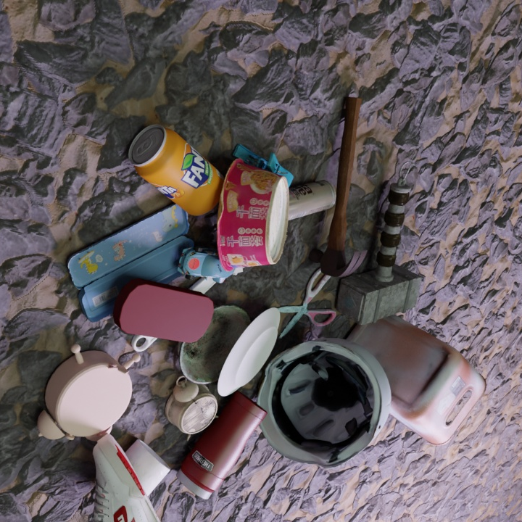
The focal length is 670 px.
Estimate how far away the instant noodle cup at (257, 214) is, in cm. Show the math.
Opposite edges: (240, 159), (233, 271)
Real span across the view ≈ 17.4 cm
Span in pixels = √((240 − 233)² + (271 − 159)²) = 112 px
Distance = focal length × real span / span in pixels = 670 × 17.4 / 112 = 104.1 cm
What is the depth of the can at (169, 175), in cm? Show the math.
Opposite edges: (135, 135), (217, 204)
Real span across the view ≈ 15.6 cm
Span in pixels = √((217 − 135)² + (204 − 135)²) = 107 px
Distance = focal length × real span / span in pixels = 670 × 15.6 / 107 = 97.7 cm
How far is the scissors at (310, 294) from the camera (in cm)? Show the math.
Opposite edges: (321, 268), (278, 337)
Real span across the view ≈ 15.9 cm
Span in pixels = √((321 − 278)² + (337 − 268)²) = 81 px
Distance = focal length × real span / span in pixels = 670 × 15.9 / 81 = 131.5 cm
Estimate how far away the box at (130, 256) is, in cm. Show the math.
Opposite edges: (73, 285), (189, 223)
Real span across the view ≈ 20.2 cm
Span in pixels = √((189 − 73)² + (285 − 223)²) = 132 px
Distance = focal length × real span / span in pixels = 670 × 20.2 / 132 = 102.5 cm
